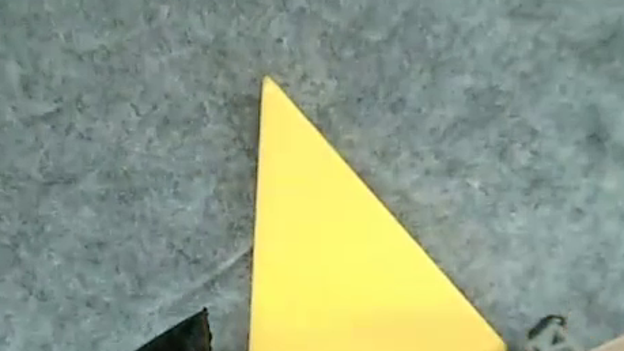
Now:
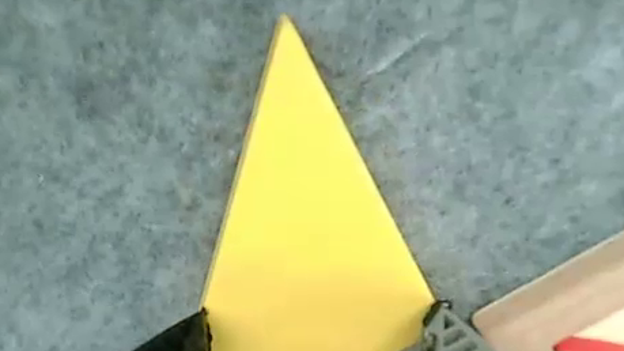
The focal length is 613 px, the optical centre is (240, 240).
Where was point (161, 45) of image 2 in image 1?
[46, 219]
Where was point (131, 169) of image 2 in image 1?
[12, 317]
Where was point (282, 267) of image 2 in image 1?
out of view
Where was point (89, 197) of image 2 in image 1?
out of view
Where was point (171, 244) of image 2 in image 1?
out of view
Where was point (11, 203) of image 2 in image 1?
out of view
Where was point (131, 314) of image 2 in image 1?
out of view
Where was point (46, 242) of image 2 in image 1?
out of view
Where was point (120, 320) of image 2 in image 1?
out of view
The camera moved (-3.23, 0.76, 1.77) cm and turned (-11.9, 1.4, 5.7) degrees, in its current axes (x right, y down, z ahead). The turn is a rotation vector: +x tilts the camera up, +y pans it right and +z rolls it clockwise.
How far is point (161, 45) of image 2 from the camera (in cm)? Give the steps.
Match in image 1: (46, 219)
Lens distortion: small
Corrected for the turn = (46, 219) rotated by (11.9, -1.4, -5.7) degrees = (16, 109)
Shift in x = 16 − 161 = -145 px
Pixels from centre = 16 − 240 = -224 px
Depth = (focal length × move right − pixels from centre × move ahead) ÷ shift = (613 × (-3.23) − (-224) × 1.77) ÷ (-145) = (-1979.99 − (-396.48)) ÷ (-145) = -1583.51 ÷ (-145) = 10.9 cm
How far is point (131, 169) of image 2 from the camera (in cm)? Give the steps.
Match in image 1: (12, 317)
Lens distortion: small
Corrected for the turn = (12, 317) rotated by (11.9, -1.4, -5.7) degrees = (-1, 213)
Shift in x = -1 − 131 = -132 px
Pixels from centre = -1 − 240 = -241 px
Depth = (focal length × move right − pixels from centre × move ahead) ÷ shift = (613 × (-3.23) − (-241) × 1.77) ÷ (-132) = (-1979.99 − (-426.57)) ÷ (-132) = -1553.42 ÷ (-132) = 11.8 cm
